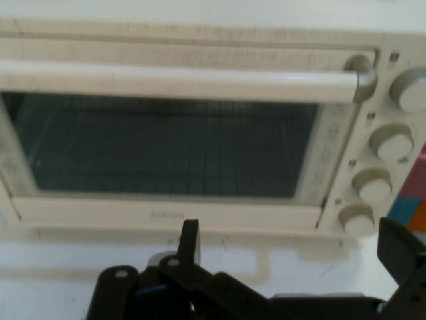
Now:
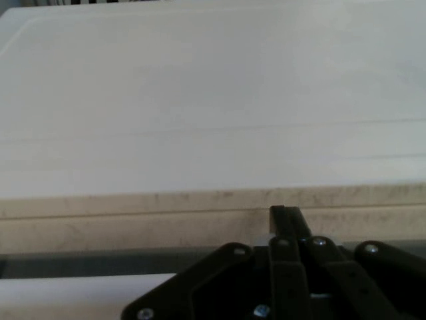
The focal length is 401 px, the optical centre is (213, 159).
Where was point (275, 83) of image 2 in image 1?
out of view
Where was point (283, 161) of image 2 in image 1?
[212, 12]
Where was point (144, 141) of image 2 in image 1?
out of view
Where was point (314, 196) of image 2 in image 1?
[227, 30]
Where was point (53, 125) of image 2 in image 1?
out of view
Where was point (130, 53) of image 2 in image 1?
out of view
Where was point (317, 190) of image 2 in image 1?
[229, 26]
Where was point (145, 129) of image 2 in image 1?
out of view
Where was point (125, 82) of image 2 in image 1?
out of view
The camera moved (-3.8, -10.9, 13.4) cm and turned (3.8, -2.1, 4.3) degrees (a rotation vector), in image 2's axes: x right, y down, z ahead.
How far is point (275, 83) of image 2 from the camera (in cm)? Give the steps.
In image 1: out of view, so can't triangulate
Depth by eye: about 31.6 cm
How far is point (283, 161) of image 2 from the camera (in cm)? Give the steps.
In image 1: (212, 12)
Lens distortion: small
Corrected for the turn = (212, 12) rotated by (-3.8, 2.1, -4.3) degrees = (217, 41)
Shift in y = 41 - 161 = -120 px
Pixels from centre = 41 - 159 = -118 px
Depth = (focal length * move down - pixels from centre * move ahead) / shift = (401 * (-10.9) - (-118) * 13.4) / (-120) = (-4370.9 - (-1581.2)) / (-120) = -2789.7 / (-120) = 23.2 cm
